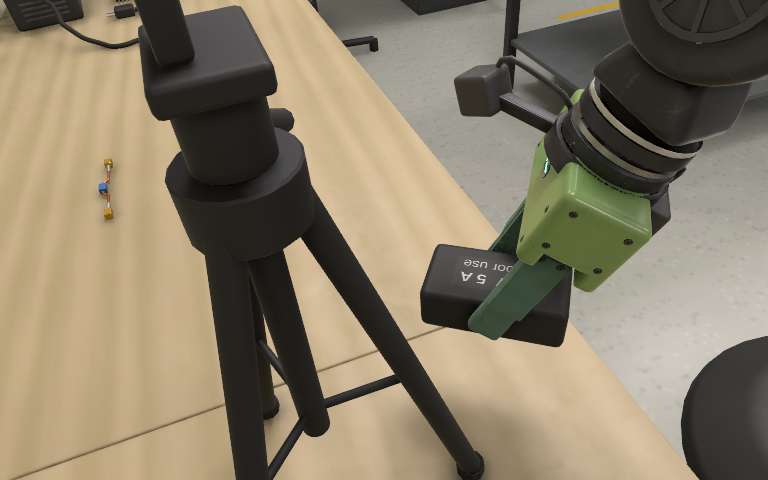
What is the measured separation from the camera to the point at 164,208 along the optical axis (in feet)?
2.394

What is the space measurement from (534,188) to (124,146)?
72.1 centimetres

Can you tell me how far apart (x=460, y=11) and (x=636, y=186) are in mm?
3059

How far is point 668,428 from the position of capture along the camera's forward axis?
1229 millimetres

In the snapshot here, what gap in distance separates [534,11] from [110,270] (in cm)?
287.8

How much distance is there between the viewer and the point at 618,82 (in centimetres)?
25.9

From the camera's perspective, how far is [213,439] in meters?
0.482

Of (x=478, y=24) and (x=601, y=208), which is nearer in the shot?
(x=601, y=208)

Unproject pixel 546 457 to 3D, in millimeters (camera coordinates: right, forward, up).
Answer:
(129, 447, -173)

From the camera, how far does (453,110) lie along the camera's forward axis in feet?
7.544

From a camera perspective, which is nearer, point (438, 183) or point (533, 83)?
point (438, 183)

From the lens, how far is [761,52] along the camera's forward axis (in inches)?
7.96

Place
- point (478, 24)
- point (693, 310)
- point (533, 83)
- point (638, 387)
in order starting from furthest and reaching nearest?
1. point (478, 24)
2. point (533, 83)
3. point (693, 310)
4. point (638, 387)

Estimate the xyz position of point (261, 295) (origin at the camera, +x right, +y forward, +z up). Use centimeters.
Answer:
(-5.8, 26.7, -2.6)

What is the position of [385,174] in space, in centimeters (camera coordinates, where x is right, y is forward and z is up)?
(0.2, 74.7, 8.7)

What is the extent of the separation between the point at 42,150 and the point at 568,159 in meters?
0.850

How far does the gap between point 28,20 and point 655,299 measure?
1.654 metres

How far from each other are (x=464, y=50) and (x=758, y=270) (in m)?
1.659

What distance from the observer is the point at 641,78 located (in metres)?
0.250

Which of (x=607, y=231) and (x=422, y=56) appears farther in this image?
(x=422, y=56)

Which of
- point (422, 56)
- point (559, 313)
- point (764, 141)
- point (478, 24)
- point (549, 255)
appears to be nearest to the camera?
point (549, 255)

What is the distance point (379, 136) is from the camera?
0.817 metres

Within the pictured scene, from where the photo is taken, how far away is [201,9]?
126.9 centimetres
